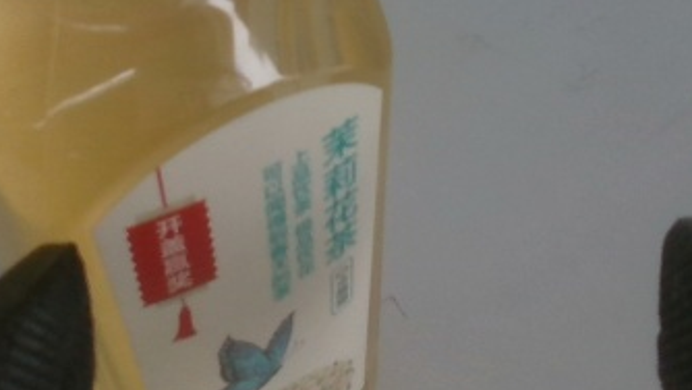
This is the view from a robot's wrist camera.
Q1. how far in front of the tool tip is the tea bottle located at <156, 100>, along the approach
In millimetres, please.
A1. 21

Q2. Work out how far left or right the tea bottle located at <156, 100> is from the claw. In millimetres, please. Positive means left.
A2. 32

